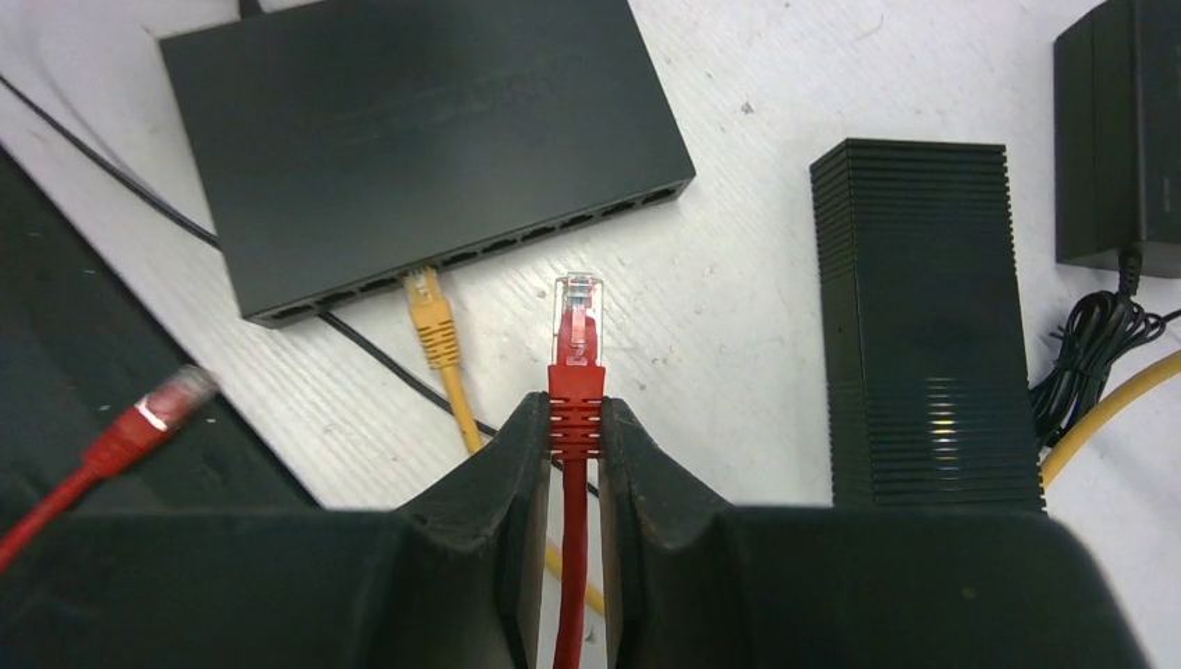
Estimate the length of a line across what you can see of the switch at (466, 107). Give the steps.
Physical size ≈ 15.6 cm
Opposite edges: (204, 188), (647, 53)
Apparent size = √((647 - 204)² + (188 - 53)²) = 463 px
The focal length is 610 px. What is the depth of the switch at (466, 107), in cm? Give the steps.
Distance = focal length · physical size / apparent size = 610 · 15.6 / 463 = 20.6 cm
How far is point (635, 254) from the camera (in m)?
0.23
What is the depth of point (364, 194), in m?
0.20
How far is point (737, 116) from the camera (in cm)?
24.4
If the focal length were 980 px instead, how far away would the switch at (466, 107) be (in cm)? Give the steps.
Distance = focal length · physical size / apparent size = 980 · 15.6 / 463 = 33.0 cm
